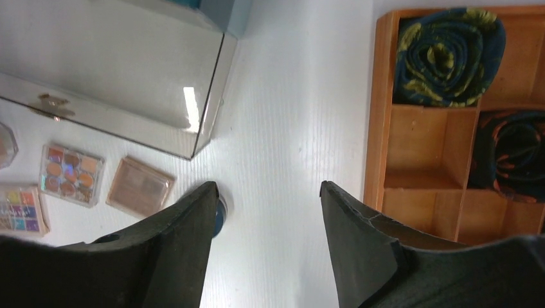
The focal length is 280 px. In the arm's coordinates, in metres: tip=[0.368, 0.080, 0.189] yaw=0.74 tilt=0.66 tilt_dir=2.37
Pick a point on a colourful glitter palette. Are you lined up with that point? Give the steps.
Colourful glitter palette: at (71, 173)
Going straight down, the gripper lands at: (276, 134)
Error right in the image ≈ -0.256 m
Error up in the image ≈ -0.052 m
Image right, in the arm's axes = (cos(yaw), sin(yaw)) = (cos(0.74), sin(0.74)) = (0.738, 0.674)
Image up, in the arm's axes = (-sin(yaw), cos(yaw)) = (-0.674, 0.738)
Move = error right × image right + error up × image up = -0.256 × (0.738, 0.674) + (-0.052) × (-0.674, 0.738) = (-0.154, -0.211) m
New position = tip + move = (0.368, 0.080) + (-0.154, -0.211) = (0.214, -0.131) m
Length of the move = √((-0.154)² + (-0.211)²) = 0.261 m
Lined up (within 0.02 m)? 0.261 ≥ 0.02, so no
